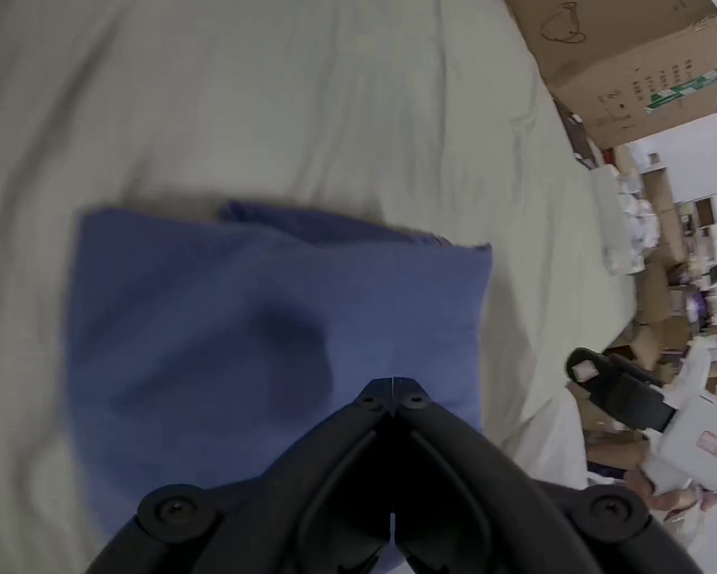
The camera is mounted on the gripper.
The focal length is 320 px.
### So how far away from us is the spot at pixel (129, 393) in this picture? Tell me briefly.
Roughly 11.7 centimetres.

### So how far away from us is the spot at pixel (269, 112) in this picture? Tell me briefly.
Roughly 17.3 centimetres.

### So how far away from us is the spot at pixel (419, 10) in this picture? Tell me briefly.
Roughly 28.8 centimetres.

